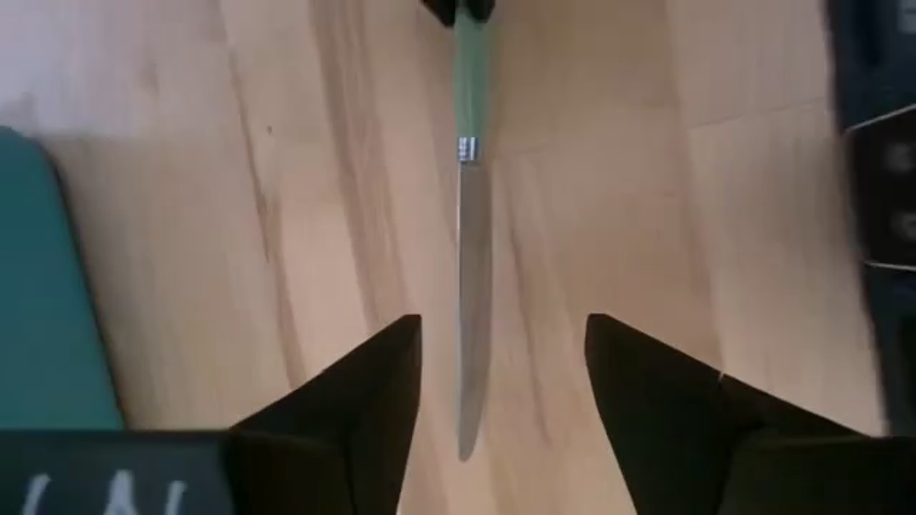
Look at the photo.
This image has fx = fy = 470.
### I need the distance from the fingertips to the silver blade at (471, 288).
0.082 metres

